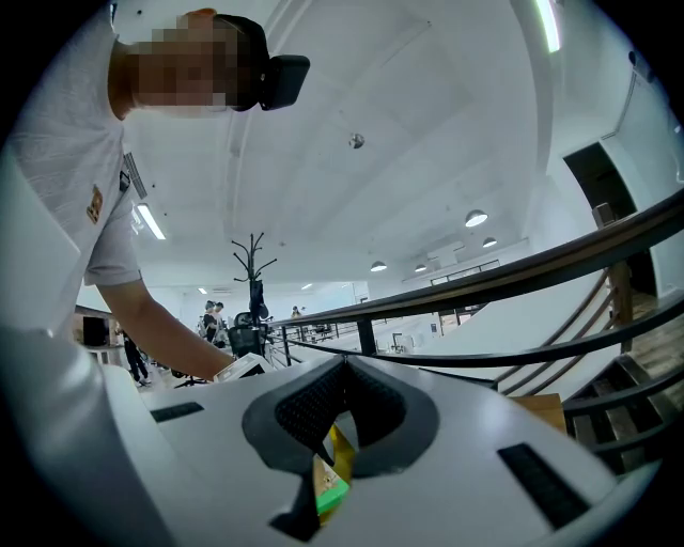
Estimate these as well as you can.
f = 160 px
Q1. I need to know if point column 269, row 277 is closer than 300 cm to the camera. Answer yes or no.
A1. no

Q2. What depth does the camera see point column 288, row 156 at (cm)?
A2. 267.4

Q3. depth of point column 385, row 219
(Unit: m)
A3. 5.416

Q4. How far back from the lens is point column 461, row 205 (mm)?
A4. 4756

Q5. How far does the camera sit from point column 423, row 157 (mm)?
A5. 3041

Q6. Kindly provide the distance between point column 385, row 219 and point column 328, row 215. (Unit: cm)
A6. 204.0

